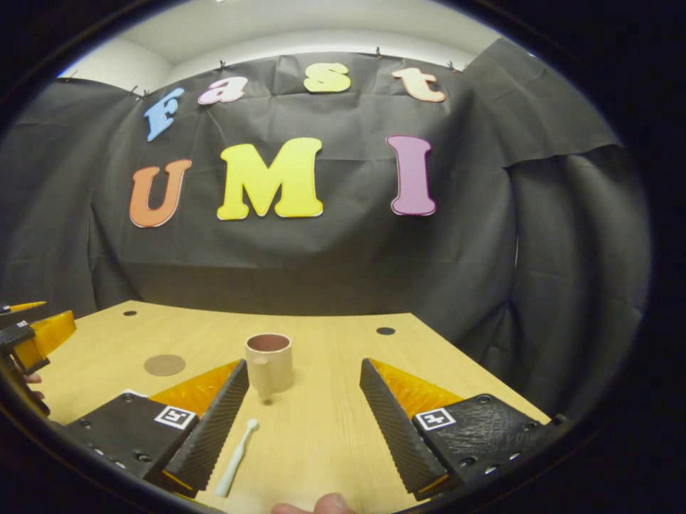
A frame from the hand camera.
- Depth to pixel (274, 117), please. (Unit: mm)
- 702mm.
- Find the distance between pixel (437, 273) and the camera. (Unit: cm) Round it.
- 72cm.
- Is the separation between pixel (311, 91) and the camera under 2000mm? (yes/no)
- Yes.
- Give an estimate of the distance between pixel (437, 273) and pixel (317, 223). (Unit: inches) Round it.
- 17in.
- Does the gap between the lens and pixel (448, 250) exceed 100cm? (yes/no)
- No.
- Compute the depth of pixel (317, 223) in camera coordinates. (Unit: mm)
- 699mm.
